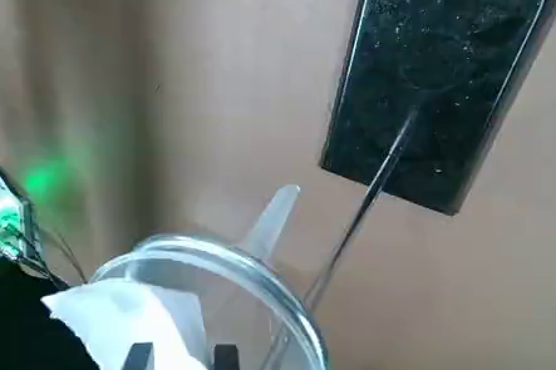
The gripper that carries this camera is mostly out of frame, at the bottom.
Compared with the jaws, the paper at column 112, row 314 is off to the left.
To point straight at the paper at column 112, row 314, the robot's hand shifts in its camera picture up.
